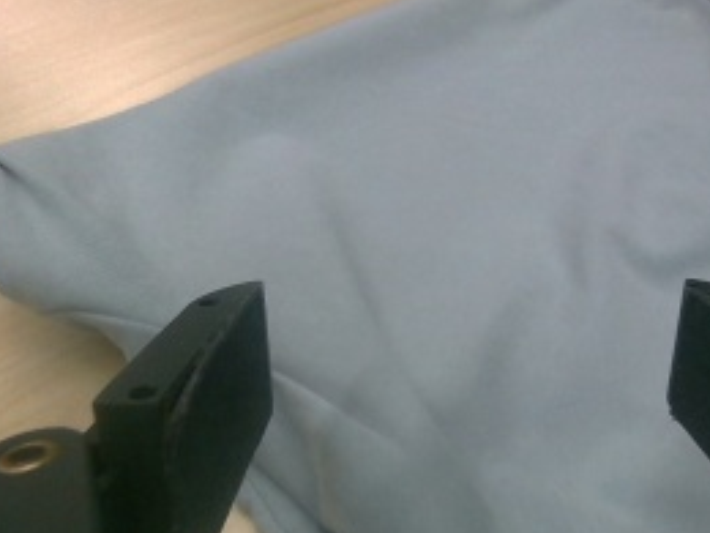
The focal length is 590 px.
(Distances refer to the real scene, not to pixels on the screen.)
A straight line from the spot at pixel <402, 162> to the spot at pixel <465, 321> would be 7.3 cm long.
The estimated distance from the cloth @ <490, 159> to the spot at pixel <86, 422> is 16.3 cm.
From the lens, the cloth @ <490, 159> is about 22.9 cm away.
